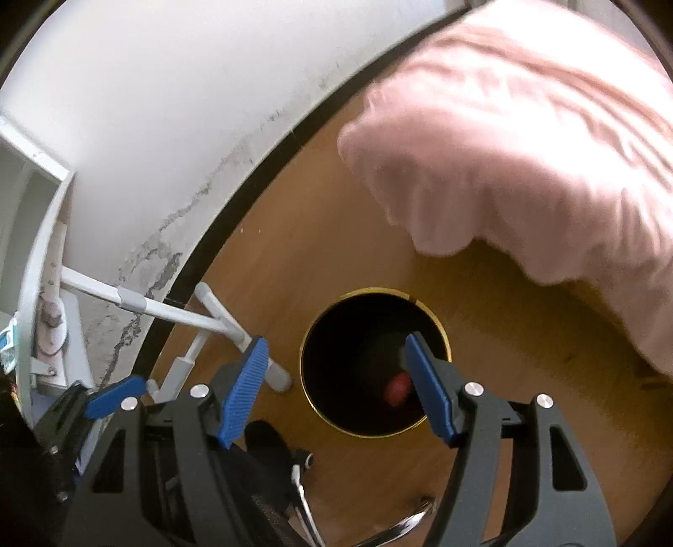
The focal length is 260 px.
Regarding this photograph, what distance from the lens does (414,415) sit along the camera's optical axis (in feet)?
1.231

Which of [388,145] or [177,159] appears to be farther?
[177,159]

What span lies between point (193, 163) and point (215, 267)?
0.397 meters

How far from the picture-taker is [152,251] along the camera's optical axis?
70.6cm

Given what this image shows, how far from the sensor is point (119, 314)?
2.223ft

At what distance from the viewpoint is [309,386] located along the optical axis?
1.356 feet

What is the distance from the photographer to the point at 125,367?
0.760 meters

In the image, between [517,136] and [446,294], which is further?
[446,294]

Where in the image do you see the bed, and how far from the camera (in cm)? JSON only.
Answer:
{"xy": [526, 147], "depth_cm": 20.5}

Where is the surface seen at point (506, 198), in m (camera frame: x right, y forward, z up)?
(0.191, 0.240, 0.088)

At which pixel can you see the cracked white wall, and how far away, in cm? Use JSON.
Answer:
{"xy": [168, 126], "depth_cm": 54.3}

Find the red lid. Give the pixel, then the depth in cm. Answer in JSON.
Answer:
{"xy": [398, 389], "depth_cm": 48.7}

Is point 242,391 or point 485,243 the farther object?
point 485,243

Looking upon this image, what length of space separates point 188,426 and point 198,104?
2.811ft

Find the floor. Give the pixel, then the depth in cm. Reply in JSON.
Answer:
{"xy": [295, 253], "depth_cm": 79.9}

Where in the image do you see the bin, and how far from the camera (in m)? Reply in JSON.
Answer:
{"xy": [332, 337], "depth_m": 0.493}

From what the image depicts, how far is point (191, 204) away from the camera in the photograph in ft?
2.458

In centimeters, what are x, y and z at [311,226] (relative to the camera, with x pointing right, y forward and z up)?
(-8.5, 81.3, 15.8)

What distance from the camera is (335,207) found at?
80.7 cm

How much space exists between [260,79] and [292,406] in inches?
41.36

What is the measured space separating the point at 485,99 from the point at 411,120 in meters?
0.134

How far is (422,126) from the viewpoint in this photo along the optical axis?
26.5 cm
